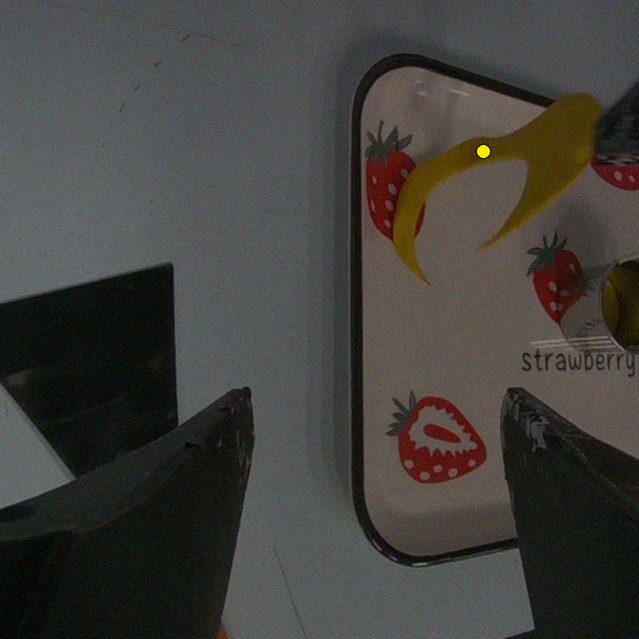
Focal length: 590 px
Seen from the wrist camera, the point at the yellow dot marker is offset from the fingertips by 5.1 cm right.
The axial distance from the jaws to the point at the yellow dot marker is 16.8 cm.
